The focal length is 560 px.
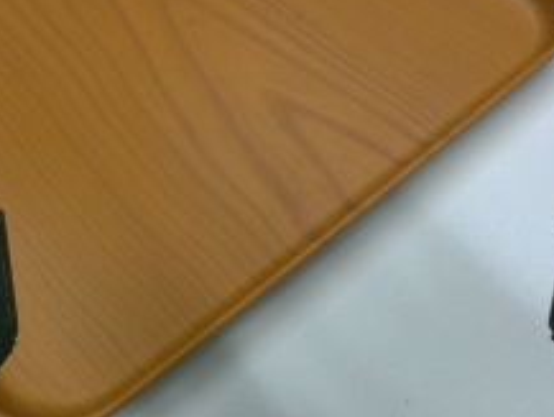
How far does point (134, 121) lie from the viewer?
0.214 meters

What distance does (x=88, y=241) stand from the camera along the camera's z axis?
191mm

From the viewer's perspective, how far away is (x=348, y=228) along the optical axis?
0.196m

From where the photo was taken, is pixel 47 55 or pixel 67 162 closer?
pixel 67 162

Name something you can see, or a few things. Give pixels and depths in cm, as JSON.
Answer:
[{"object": "tray", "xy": [182, 103], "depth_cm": 21.8}]

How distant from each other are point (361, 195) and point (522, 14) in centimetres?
11.2

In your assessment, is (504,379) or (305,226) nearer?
(504,379)

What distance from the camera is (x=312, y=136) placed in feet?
0.690

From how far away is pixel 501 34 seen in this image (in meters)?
0.233

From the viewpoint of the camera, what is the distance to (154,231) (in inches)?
7.59

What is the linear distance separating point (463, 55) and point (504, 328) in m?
0.110

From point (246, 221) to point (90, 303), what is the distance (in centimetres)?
6.0

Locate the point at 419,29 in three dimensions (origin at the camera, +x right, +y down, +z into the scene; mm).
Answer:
(59, -75, 234)

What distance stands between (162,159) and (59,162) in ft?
0.131

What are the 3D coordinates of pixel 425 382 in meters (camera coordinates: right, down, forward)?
(0.045, 0.053, 0.173)

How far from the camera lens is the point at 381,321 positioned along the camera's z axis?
7.15 inches

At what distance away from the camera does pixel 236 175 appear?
20.3cm

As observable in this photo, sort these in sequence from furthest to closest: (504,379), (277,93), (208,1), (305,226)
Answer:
1. (208,1)
2. (277,93)
3. (305,226)
4. (504,379)
